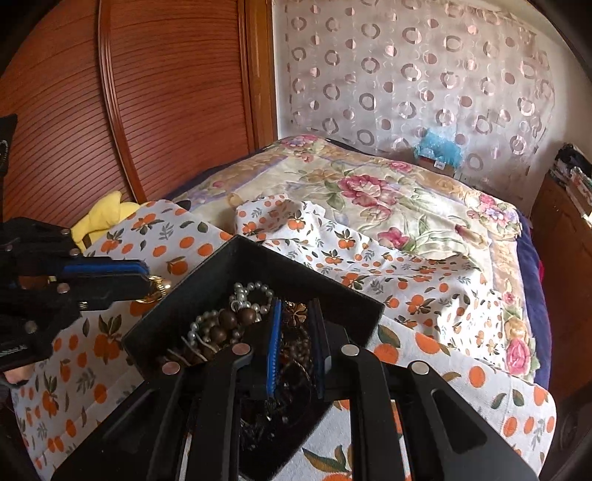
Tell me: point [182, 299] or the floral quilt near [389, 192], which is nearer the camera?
Point [182, 299] is in front.
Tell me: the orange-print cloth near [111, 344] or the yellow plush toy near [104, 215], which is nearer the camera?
The orange-print cloth is in front.
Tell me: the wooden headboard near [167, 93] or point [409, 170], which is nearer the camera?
The wooden headboard near [167, 93] is in front.
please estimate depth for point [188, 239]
Around 26.6 cm.
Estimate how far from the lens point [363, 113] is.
I'd say 155.9 cm.
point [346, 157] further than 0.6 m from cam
yes
